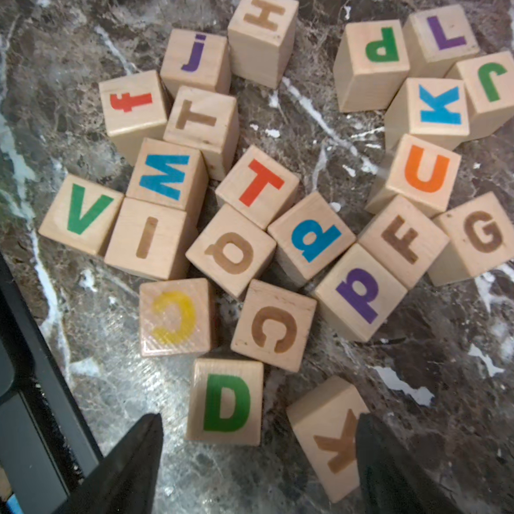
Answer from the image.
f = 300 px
gripper tip distance to the letter block at (485, 240) (cm): 12.5
